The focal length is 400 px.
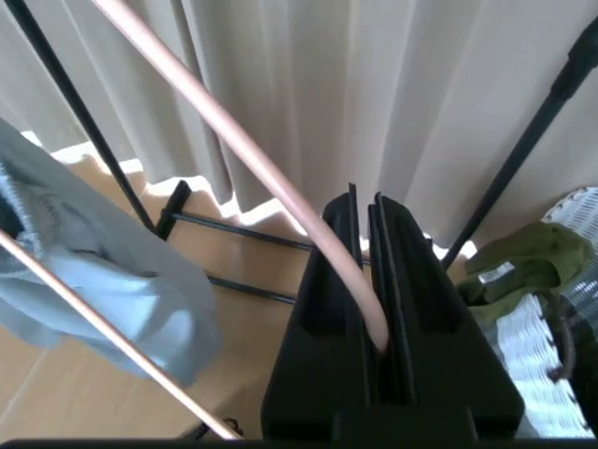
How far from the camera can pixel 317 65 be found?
732 millimetres

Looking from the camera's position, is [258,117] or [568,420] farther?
[258,117]

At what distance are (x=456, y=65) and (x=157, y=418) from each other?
3.154ft

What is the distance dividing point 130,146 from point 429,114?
82.1cm

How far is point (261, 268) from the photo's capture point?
1.13 meters

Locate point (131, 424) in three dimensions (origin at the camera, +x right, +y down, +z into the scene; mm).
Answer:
(-374, 449, 933)

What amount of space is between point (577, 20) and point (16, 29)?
3.152 ft

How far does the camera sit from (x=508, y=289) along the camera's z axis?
1.929 feet

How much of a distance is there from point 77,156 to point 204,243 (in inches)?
17.91

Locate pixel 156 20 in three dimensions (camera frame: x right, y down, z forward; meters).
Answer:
(-0.249, -0.358, 0.728)

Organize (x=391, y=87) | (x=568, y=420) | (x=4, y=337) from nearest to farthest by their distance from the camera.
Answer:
(x=568, y=420), (x=391, y=87), (x=4, y=337)

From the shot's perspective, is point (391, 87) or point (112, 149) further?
point (112, 149)

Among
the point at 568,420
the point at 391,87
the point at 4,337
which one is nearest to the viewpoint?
the point at 568,420

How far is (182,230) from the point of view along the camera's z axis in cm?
118.3

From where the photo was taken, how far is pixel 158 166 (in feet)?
3.76

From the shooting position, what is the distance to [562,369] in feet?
1.66

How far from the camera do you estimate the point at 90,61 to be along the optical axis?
34.54 inches

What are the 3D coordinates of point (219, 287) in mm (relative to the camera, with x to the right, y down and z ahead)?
(-207, 167, 1093)

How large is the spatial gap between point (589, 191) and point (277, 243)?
765 millimetres

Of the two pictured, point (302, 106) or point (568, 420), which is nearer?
point (568, 420)

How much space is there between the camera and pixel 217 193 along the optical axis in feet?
3.86

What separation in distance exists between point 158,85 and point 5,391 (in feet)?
2.54

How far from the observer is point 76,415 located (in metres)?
0.94
